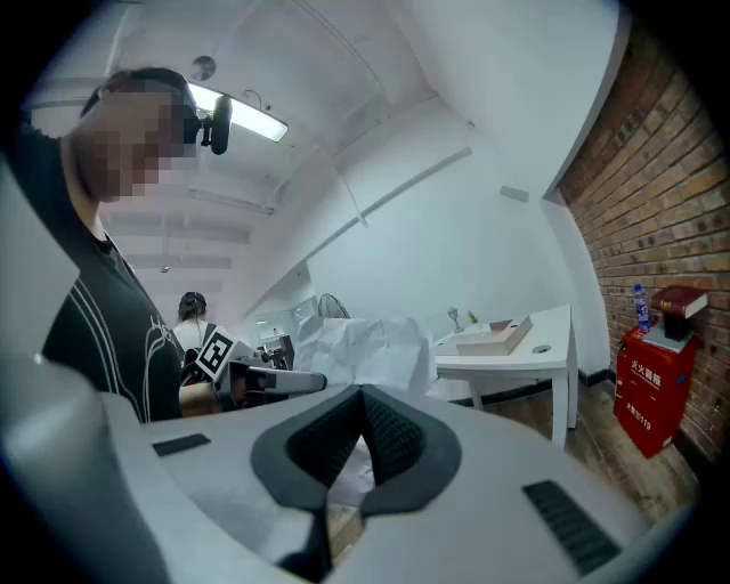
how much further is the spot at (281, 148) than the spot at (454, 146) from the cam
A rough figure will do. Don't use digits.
fifty-two centimetres
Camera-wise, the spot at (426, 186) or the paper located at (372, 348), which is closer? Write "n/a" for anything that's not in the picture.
the paper located at (372, 348)
